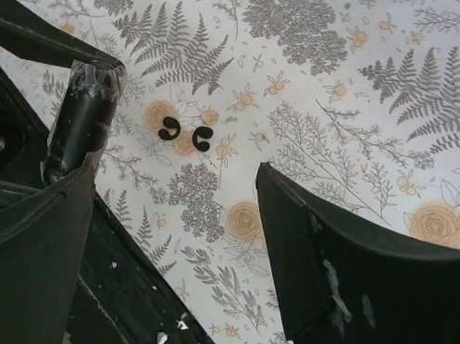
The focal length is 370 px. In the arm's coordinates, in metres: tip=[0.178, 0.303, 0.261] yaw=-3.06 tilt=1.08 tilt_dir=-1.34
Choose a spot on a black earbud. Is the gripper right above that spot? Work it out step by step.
Black earbud: at (169, 122)
Spot straight below the gripper: (241, 186)
Error right in the picture ~ -0.075 m
Error up in the picture ~ 0.069 m
Picture right, in the arm's axes = (cos(yaw), sin(yaw)) = (cos(-3.06), sin(-3.06)) = (-0.997, -0.082)
Picture up, in the arm's axes = (-sin(yaw), cos(yaw)) = (0.082, -0.997)
Move = error right * picture right + error up * picture up = -0.075 * (-0.997, -0.082) + 0.069 * (0.082, -0.997) = (0.080, -0.063) m
Target = tip + move = (0.178, 0.303) + (0.080, -0.063) = (0.258, 0.240) m
Length of the move = sqrt(0.080**2 + (-0.063)**2) = 0.102 m
Lined up (within 0.02 m)? 0.102 >= 0.02, so no
